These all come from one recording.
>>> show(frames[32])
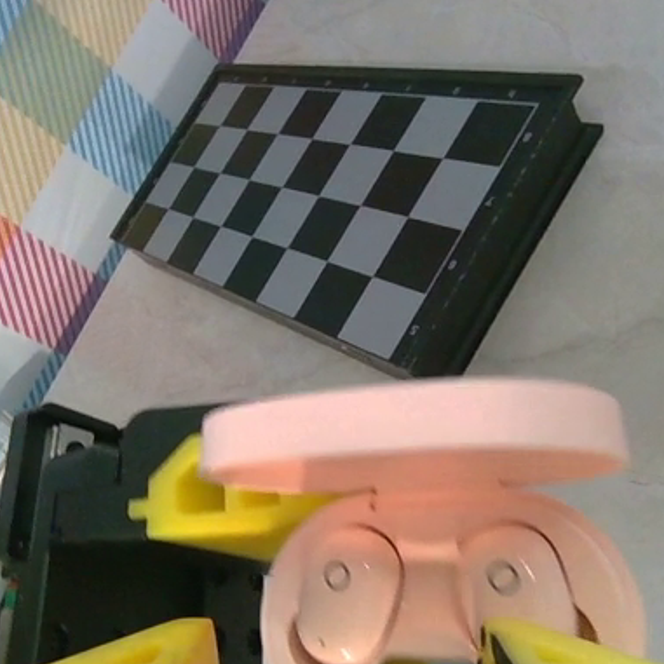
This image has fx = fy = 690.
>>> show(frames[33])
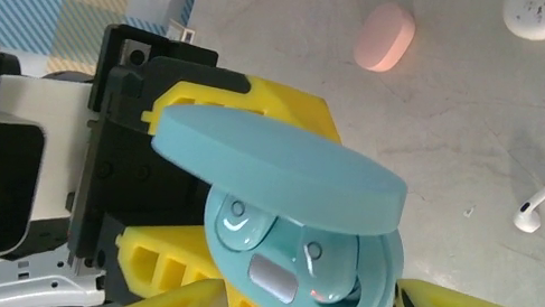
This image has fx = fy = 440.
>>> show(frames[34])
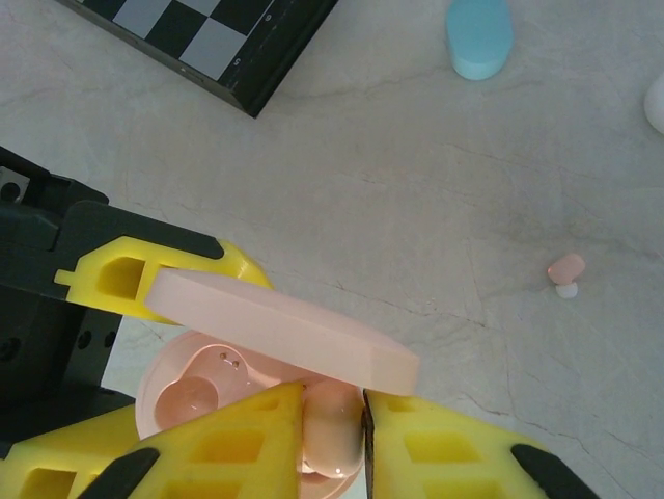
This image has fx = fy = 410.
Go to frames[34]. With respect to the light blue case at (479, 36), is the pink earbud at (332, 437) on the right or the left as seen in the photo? left
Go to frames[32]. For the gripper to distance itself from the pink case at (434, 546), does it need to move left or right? left
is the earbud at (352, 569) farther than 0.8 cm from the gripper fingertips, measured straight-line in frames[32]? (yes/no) Yes
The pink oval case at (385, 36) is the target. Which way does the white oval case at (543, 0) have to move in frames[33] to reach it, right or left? left
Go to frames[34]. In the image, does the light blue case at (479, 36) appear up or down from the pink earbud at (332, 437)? up
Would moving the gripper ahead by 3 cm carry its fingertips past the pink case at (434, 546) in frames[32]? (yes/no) Yes
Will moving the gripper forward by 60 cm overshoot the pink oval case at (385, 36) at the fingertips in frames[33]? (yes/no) Yes
